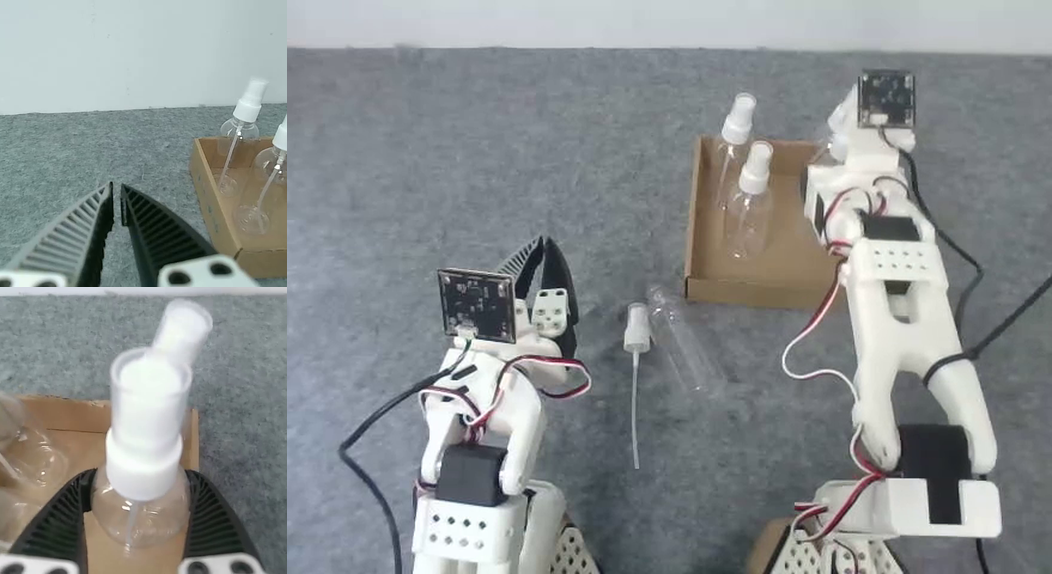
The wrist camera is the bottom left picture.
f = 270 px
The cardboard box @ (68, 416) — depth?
Relative to the camera, the cardboard box @ (68, 416) sits at a depth of 27.8 centimeters.
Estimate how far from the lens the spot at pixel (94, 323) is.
Judging by eye, the spot at pixel (94, 323) is 36.6 centimeters from the camera.
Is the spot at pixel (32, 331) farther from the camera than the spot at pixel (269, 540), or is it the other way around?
For the spot at pixel (32, 331) versus the spot at pixel (269, 540), the deeper object is the spot at pixel (32, 331).
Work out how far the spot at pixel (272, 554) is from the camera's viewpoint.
The distance between the camera and the spot at pixel (272, 554) comes out to 23.2 centimeters.
